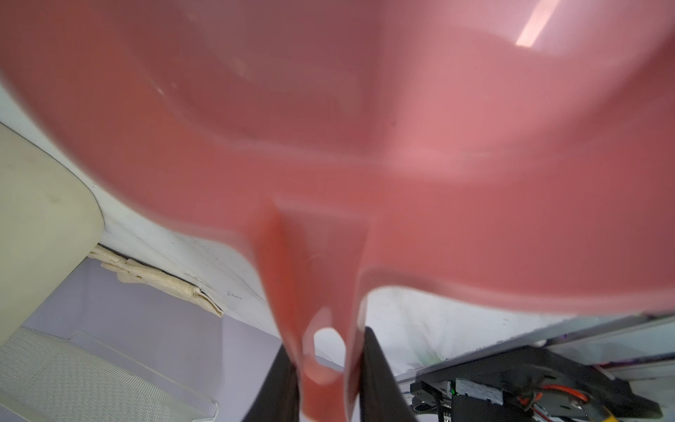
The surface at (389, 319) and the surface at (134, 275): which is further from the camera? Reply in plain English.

Of the pair the surface at (389, 319) and the surface at (134, 275), the one farther out is the surface at (134, 275).

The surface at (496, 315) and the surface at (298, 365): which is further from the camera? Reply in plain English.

Of the pair the surface at (496, 315) and the surface at (298, 365), the one farther out is the surface at (496, 315).

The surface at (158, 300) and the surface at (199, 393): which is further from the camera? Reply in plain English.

Of the pair the surface at (158, 300) and the surface at (199, 393), the one farther out is the surface at (158, 300).

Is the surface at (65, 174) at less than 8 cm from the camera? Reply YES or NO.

NO

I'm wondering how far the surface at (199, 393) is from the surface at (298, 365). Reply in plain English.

Going straight from the surface at (298, 365) to the surface at (199, 393) covers 48.6 cm.

